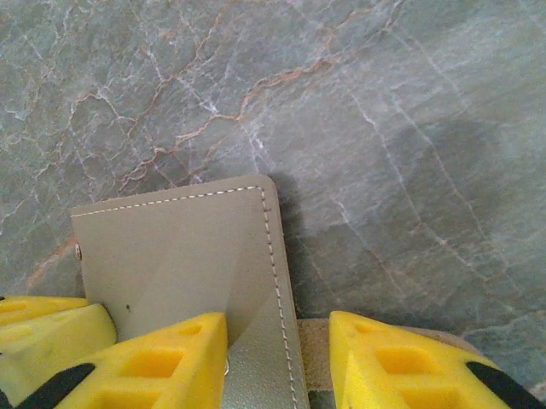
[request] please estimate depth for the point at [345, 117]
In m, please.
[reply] 0.087
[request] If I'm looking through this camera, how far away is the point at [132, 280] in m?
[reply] 0.111
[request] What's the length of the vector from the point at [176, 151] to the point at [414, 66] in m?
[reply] 0.075
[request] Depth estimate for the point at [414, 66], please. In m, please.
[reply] 0.080
